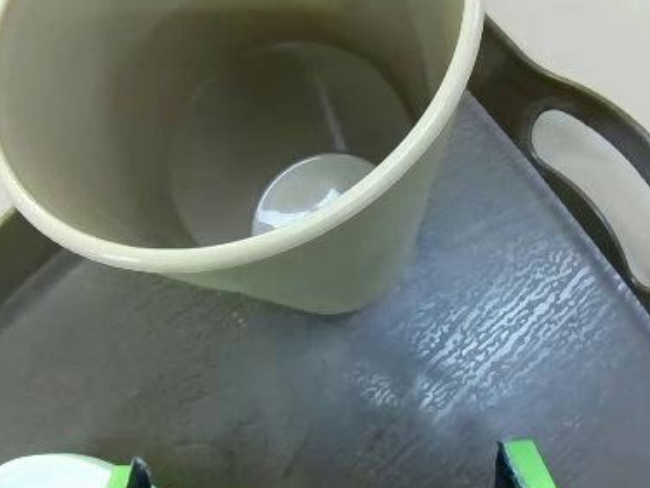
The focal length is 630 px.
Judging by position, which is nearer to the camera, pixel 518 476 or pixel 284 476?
pixel 518 476

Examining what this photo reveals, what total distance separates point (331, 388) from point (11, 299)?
0.152 metres

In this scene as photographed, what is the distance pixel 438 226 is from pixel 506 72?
6.8 cm

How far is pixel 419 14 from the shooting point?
0.133m

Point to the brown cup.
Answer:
(233, 106)

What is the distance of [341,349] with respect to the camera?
0.240m

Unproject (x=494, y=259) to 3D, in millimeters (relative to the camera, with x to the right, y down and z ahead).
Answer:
(66, 6, 239)

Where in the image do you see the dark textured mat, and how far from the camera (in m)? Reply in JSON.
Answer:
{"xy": [527, 349], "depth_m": 0.230}

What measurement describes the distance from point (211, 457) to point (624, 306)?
175 millimetres

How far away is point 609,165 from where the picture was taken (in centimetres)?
24.4

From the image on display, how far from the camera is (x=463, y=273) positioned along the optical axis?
24.0 centimetres

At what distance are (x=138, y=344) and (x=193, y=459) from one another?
0.052m

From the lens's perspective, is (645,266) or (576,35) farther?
(576,35)

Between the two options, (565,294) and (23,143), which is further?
(565,294)

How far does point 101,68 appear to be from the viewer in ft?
0.444

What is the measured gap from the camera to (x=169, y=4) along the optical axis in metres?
0.143

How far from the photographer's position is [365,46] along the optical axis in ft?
0.577

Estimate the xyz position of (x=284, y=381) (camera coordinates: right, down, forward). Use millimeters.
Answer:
(-16, 53, 241)

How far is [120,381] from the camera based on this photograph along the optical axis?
25.1 centimetres
